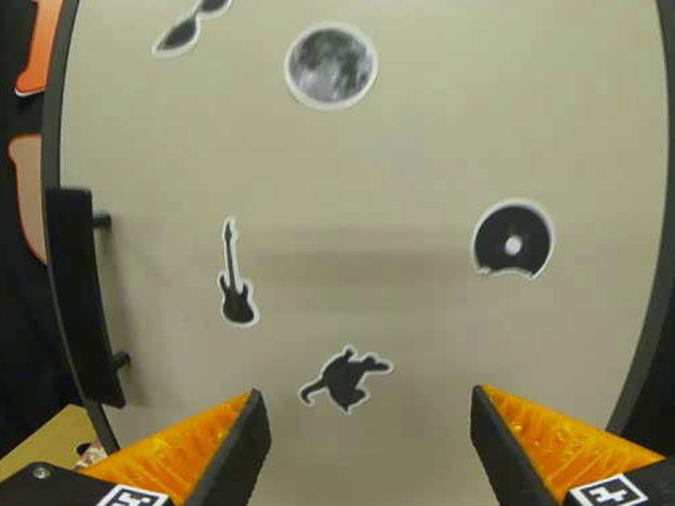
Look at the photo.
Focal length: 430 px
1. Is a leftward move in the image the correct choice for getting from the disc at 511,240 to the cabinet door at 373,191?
Yes.
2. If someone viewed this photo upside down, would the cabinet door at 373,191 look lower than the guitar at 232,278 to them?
Yes.
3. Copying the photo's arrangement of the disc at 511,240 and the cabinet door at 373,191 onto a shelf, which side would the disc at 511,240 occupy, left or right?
Right.
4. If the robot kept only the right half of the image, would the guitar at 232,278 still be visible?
No.
